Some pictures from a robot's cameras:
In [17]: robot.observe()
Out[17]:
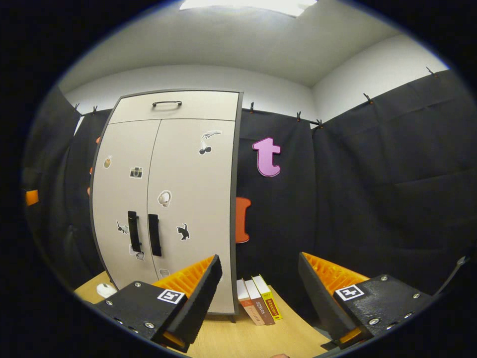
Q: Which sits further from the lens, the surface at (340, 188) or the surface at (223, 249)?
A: surface at (340, 188)
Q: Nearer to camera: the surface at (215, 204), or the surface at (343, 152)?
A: surface at (215, 204)
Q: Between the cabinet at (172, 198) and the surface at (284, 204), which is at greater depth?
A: surface at (284, 204)
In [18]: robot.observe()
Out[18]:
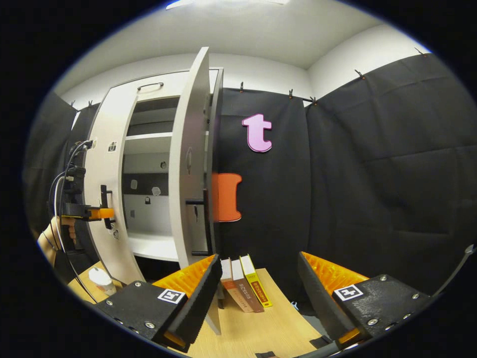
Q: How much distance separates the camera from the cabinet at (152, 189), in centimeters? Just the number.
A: 67.3
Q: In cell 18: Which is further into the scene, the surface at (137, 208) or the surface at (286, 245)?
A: surface at (286, 245)
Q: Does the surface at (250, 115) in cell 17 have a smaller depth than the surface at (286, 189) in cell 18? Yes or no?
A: No.
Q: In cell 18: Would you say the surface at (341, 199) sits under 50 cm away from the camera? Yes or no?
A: No.
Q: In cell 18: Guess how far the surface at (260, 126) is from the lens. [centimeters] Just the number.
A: 84.1
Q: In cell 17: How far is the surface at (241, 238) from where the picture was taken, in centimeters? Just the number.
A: 90.5
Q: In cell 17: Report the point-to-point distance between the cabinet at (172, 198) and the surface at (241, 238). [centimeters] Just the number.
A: 60.3
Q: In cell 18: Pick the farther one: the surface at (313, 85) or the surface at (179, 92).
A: surface at (313, 85)
